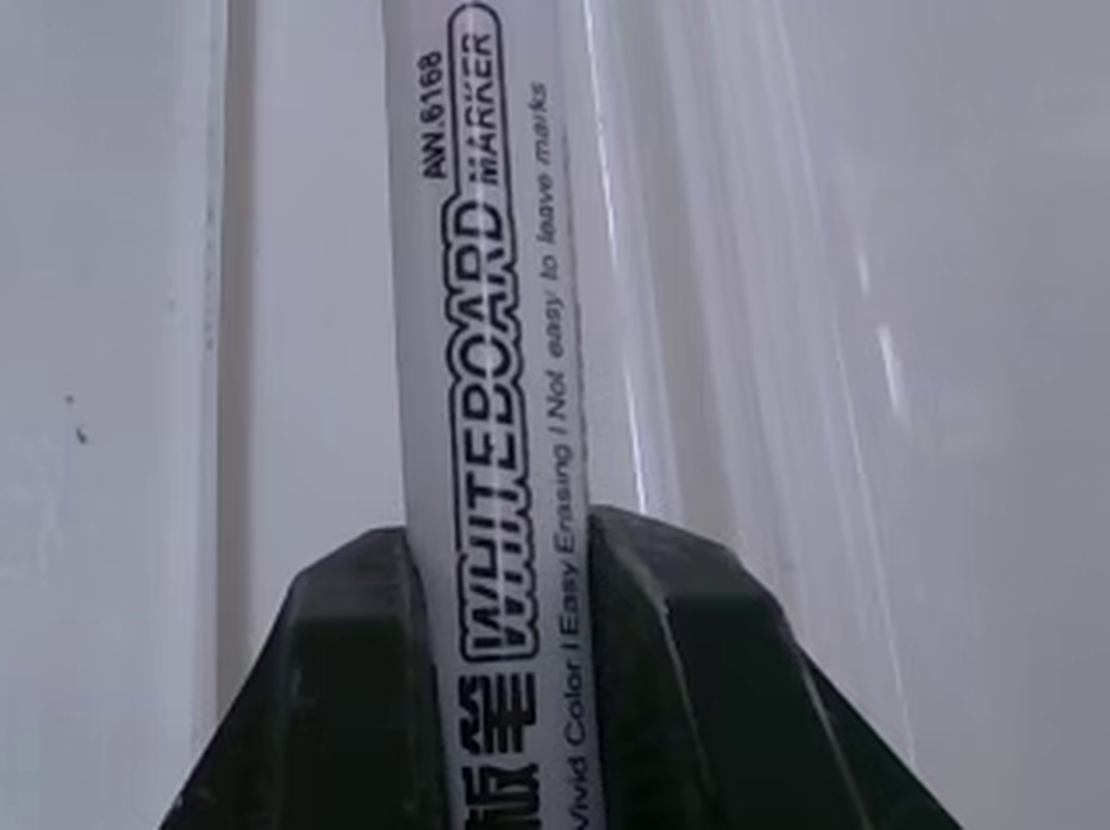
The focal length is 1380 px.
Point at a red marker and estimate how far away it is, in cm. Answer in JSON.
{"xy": [477, 239], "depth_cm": 9.4}
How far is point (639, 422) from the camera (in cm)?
14.1
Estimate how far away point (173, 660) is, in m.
0.128
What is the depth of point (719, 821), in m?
0.064
